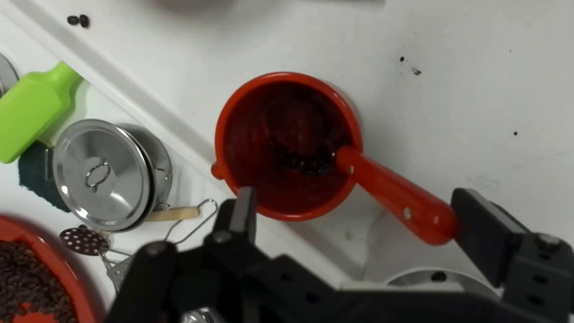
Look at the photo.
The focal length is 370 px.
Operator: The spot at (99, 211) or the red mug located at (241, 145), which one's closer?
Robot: The nearer one is the red mug located at (241, 145).
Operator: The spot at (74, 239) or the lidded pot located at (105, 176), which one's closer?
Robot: The nearer one is the lidded pot located at (105, 176).
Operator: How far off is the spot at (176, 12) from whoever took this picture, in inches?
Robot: 11.5 in.
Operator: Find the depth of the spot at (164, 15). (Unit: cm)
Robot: Around 29.4 cm.
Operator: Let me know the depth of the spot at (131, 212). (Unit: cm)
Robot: 29.7 cm from the camera.
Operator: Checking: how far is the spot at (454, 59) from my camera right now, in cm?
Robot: It's roughly 25.3 cm from the lens.
